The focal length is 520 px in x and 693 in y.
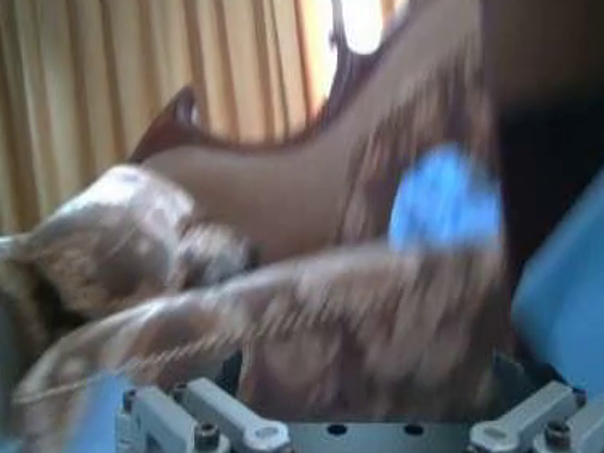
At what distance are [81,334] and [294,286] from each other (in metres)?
0.426

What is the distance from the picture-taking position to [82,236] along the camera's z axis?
1.164 metres

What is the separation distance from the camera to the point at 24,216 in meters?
2.567

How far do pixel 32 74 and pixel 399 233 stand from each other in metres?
1.989

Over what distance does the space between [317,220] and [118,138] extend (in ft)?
3.975

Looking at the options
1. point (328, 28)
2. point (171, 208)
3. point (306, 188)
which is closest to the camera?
point (171, 208)

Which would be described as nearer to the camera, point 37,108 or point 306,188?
point 306,188

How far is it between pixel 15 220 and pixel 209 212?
1294 millimetres

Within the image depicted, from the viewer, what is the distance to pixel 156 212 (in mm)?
1403

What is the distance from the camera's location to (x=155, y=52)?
2451 millimetres

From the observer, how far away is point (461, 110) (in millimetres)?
1551

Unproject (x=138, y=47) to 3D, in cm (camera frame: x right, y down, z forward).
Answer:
(-75.6, -62.8, 245.3)

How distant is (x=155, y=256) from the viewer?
1237mm

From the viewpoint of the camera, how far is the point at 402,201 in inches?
52.79

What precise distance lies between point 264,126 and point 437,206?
1.283m

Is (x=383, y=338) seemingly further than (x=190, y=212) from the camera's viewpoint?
No

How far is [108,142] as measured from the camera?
2.508 m

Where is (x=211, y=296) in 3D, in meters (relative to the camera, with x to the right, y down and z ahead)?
(-0.176, 0.102, 1.046)

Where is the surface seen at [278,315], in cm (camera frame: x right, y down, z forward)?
(-4.1, 12.1, 96.9)

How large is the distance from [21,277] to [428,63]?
133.6cm

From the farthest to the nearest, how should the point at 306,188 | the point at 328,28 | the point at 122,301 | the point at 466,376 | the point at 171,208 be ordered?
the point at 328,28 → the point at 306,188 → the point at 171,208 → the point at 122,301 → the point at 466,376

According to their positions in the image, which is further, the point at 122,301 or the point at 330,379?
the point at 122,301

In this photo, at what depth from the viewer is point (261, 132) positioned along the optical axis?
2435mm
